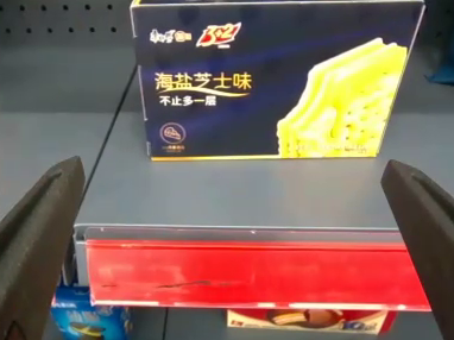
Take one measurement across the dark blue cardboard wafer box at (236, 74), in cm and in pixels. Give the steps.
True size ≈ 16.7 cm
Opposite edges: (139, 76), (403, 71)
Size in the image = sqrt((403 - 139)^2 + (76 - 71)^2) = 264 px
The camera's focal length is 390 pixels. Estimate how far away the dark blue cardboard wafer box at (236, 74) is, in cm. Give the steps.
Distance = focal length * true size / size in the image = 390 * 16.7 / 264 = 24.7 cm
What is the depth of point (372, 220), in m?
0.23
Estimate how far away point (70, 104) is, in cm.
35.4
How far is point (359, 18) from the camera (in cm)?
22.5
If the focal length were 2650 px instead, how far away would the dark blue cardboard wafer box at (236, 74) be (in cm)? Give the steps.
Distance = focal length * true size / size in the image = 2650 * 16.7 / 264 = 167.6 cm
